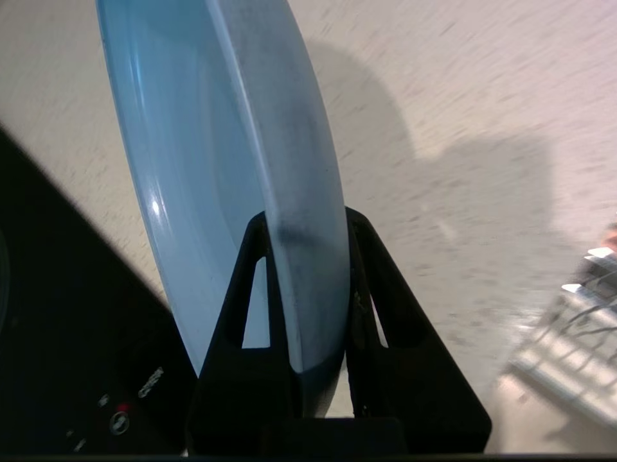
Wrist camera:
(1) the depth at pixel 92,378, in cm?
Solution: 26.1 centimetres.
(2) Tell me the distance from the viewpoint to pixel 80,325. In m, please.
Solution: 0.277 metres, roughly.
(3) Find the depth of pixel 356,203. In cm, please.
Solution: Pixel 356,203 sits about 25.1 centimetres away.
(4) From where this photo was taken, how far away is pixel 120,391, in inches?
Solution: Around 10.0 inches.
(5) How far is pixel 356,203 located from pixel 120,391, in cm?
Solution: I'd say 18.8 centimetres.
